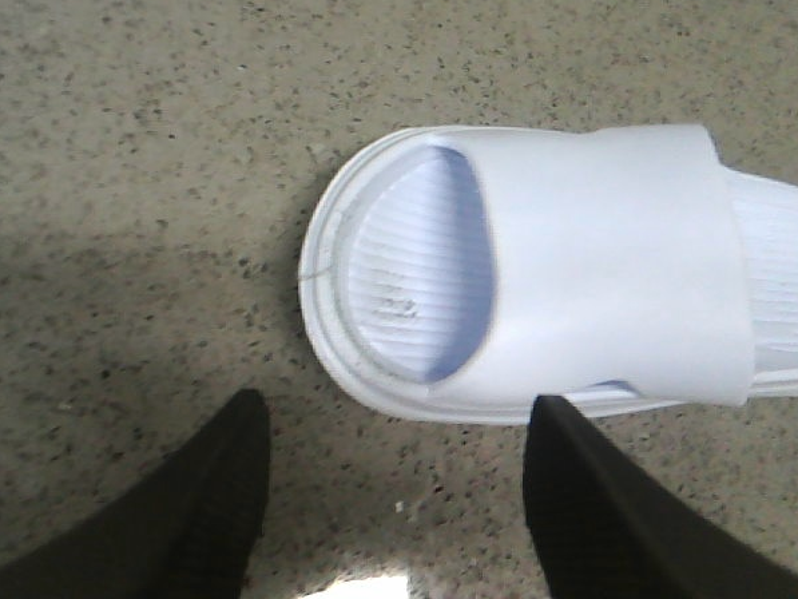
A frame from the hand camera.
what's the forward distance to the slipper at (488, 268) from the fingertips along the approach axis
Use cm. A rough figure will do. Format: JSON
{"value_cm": 8}
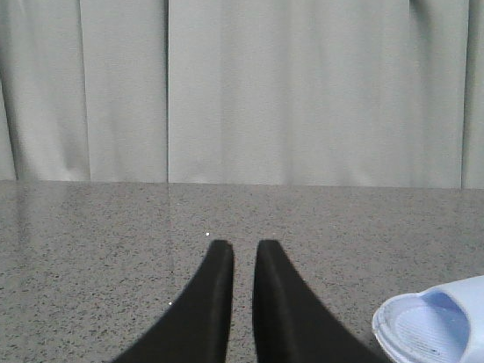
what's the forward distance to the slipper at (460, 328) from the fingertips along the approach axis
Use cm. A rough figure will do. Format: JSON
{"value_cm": 11}
